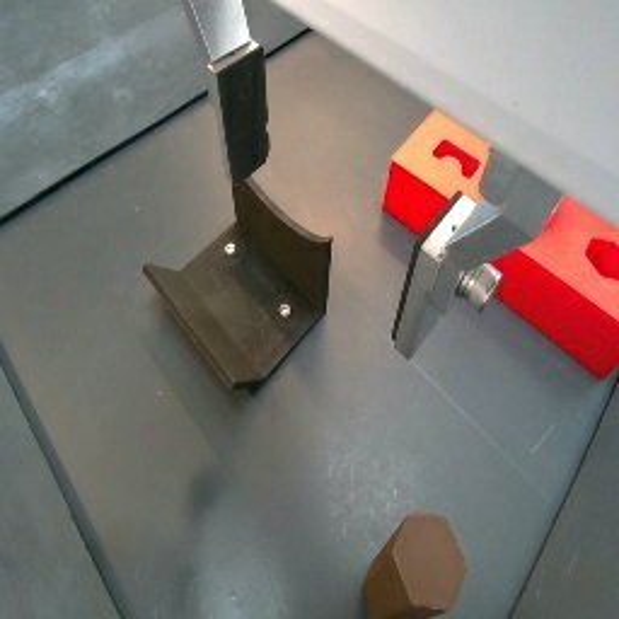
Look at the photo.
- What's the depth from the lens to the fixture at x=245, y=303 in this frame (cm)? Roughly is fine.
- 34 centimeters
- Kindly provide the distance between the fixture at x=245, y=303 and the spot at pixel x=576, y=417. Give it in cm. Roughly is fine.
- 28 centimeters
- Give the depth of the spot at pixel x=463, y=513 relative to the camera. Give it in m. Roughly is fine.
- 0.27 meters
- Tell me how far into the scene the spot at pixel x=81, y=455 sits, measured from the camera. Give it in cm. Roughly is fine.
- 28 centimeters
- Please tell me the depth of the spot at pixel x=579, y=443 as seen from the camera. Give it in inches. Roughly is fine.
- 11 inches
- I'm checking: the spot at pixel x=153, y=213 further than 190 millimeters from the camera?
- yes
